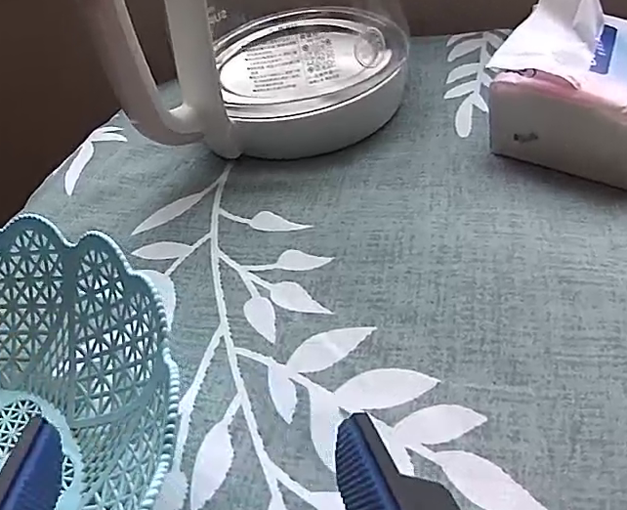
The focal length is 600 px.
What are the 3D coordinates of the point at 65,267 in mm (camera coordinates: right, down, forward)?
(-103, 5, 237)

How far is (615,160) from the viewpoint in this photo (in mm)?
286

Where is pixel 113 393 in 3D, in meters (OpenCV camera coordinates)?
(-0.076, 0.053, 0.218)

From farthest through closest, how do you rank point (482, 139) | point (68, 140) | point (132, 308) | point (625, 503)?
point (68, 140), point (482, 139), point (132, 308), point (625, 503)

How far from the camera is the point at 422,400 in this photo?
0.722 ft

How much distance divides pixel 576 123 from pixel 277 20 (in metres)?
0.177

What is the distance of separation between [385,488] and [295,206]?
23.4 cm

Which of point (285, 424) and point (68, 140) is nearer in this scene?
point (285, 424)

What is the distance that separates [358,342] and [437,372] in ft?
0.116

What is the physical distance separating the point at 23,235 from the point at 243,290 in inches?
4.03

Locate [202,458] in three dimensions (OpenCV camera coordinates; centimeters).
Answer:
(-4.0, 7.6, 21.2)

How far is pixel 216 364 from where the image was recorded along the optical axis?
0.805 ft

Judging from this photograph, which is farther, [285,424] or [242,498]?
[285,424]

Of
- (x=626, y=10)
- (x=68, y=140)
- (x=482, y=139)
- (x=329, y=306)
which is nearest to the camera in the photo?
(x=329, y=306)

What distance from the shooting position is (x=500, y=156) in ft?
1.085

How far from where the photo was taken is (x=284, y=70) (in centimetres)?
34.8

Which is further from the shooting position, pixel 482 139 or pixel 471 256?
pixel 482 139

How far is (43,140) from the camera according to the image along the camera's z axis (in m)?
0.699

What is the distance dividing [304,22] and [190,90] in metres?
0.078

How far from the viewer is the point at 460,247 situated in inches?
10.78

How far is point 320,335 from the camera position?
0.249 meters

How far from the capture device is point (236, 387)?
23.6 centimetres

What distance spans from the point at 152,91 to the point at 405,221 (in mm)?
150
